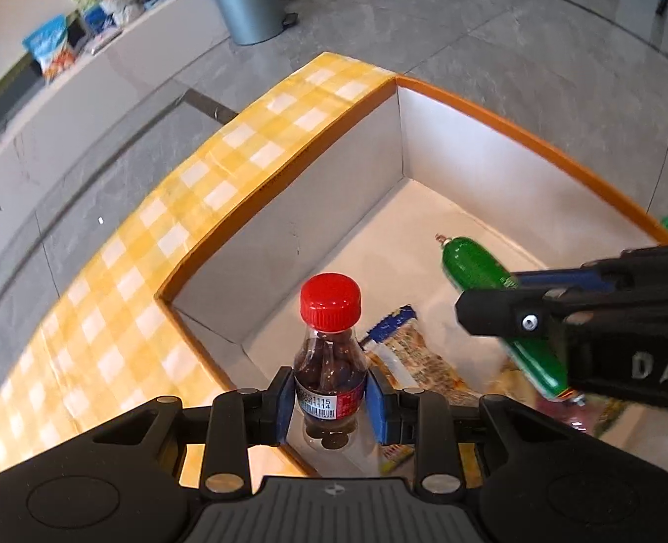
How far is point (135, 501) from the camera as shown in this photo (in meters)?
0.048

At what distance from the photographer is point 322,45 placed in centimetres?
113.2

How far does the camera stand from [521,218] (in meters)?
0.250

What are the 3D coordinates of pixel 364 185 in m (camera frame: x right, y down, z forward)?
(0.023, -0.067, 0.281)

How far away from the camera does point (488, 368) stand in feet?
0.741

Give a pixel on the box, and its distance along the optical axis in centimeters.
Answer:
(480, 155), 23.3 centimeters

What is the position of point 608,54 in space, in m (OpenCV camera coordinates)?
(1.035, -0.842, 0.922)

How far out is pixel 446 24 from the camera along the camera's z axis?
1.092 metres

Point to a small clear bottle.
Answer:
(329,353)

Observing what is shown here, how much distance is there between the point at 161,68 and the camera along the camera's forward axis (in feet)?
3.918

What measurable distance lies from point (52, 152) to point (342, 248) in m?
1.387

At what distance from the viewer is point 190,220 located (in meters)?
0.336

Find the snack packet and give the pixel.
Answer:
[411, 353]

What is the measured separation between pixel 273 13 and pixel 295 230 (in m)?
1.349

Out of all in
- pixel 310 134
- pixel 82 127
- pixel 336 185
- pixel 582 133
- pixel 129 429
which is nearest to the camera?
pixel 129 429

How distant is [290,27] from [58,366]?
1.442 meters

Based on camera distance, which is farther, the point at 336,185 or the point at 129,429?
the point at 336,185

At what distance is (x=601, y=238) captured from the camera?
193 mm

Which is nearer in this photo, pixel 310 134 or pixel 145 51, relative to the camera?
pixel 310 134

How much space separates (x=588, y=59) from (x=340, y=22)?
0.939 metres
